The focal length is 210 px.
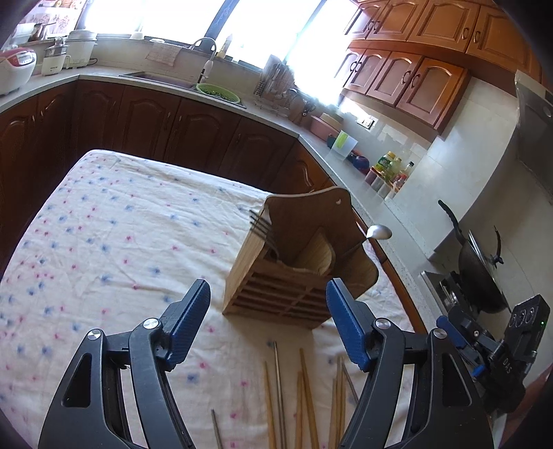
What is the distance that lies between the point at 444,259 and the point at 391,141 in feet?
2.904

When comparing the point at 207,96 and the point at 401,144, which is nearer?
the point at 207,96

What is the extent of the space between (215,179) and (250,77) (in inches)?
54.01

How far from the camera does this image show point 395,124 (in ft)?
3.863

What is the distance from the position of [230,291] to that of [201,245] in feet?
0.346

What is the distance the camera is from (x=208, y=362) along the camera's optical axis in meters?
0.196

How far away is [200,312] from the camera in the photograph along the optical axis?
0.098 m

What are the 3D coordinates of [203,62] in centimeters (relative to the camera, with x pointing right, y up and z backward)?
(-46.6, 122.0, -118.5)

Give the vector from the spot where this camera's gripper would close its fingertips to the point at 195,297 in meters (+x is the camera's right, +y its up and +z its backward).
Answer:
(-0.034, 0.000, 0.035)

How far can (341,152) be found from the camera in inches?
46.90

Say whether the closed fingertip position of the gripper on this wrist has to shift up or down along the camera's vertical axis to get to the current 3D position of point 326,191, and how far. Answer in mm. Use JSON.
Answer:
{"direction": "up", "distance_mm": 73}

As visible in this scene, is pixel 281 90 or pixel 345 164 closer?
pixel 345 164

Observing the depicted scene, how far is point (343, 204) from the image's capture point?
23.5cm

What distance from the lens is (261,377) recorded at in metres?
0.207

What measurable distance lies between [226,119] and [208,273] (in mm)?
1044

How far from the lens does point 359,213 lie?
0.694 meters

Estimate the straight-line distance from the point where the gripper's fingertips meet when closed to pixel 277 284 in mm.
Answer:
89

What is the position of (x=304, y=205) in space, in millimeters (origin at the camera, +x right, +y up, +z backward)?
(42, 23, -231)

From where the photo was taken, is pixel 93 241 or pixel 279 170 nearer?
pixel 93 241

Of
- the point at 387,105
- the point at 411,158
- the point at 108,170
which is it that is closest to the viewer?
the point at 108,170

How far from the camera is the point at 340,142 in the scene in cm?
114.3

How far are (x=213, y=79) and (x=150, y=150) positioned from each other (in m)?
0.737

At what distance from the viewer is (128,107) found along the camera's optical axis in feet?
2.863

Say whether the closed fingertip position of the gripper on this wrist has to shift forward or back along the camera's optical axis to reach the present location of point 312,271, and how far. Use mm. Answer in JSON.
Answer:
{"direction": "forward", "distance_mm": 76}

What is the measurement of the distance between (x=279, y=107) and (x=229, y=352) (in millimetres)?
1616

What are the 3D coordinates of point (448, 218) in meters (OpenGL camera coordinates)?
(0.735, 0.035, -0.625)

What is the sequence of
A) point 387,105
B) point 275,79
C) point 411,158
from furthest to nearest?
1. point 275,79
2. point 411,158
3. point 387,105
